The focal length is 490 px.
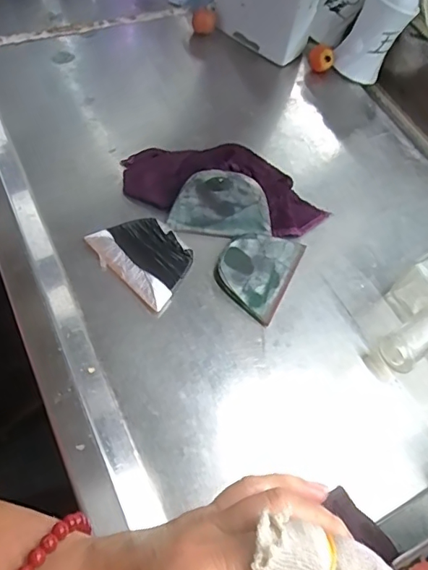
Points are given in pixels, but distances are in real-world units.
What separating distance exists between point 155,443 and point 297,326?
0.138m

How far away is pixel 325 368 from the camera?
373mm

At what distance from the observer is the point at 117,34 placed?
55.6 cm

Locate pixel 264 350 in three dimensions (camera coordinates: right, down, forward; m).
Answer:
(0.038, 0.049, 0.371)

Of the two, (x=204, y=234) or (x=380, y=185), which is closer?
(x=204, y=234)

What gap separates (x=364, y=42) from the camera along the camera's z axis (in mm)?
530

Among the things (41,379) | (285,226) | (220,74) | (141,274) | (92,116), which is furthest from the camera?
(220,74)

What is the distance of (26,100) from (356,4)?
14.89 inches

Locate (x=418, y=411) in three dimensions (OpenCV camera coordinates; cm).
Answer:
(15.0, 9.3, 36.7)

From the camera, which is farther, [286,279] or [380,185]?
[380,185]

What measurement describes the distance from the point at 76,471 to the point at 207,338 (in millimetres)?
126

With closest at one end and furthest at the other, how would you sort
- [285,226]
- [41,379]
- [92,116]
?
1. [41,379]
2. [285,226]
3. [92,116]

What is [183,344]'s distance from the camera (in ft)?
1.192

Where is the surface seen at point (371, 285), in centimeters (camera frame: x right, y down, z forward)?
(13.3, 0.0, 41.7)

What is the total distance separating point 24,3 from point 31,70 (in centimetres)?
14.5

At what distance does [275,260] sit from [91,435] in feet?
0.643

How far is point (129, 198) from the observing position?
1.410 ft

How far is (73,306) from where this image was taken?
371mm

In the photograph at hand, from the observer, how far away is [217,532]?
0.666 feet

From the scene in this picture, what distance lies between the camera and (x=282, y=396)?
35.9 centimetres

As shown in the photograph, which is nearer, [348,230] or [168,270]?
[168,270]

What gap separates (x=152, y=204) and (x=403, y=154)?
0.269 meters

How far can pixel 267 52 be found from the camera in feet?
1.802
